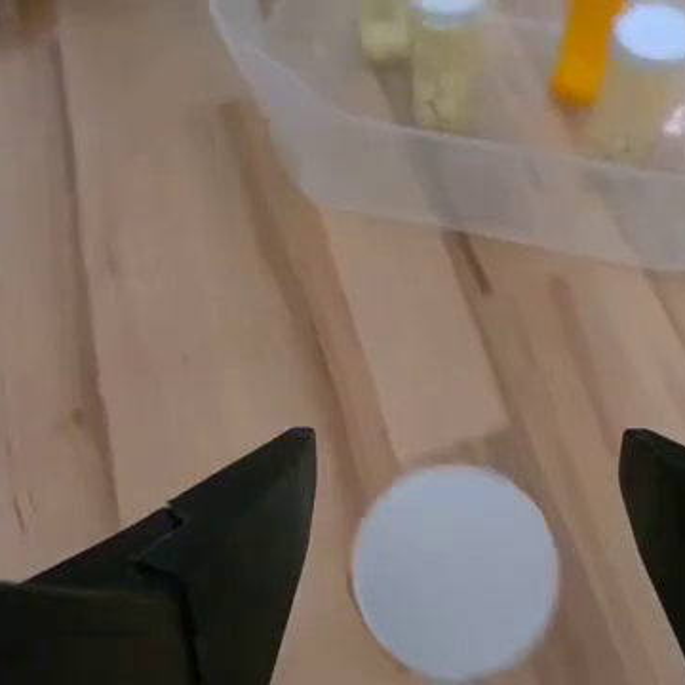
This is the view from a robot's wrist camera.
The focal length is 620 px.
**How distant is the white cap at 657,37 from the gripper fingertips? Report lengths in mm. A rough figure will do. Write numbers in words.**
one hundred seventy millimetres

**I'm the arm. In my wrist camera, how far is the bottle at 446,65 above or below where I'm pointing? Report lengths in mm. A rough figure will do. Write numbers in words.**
up seventy-three millimetres

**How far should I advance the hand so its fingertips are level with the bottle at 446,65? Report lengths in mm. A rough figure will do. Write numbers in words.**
one hundred sixty-two millimetres

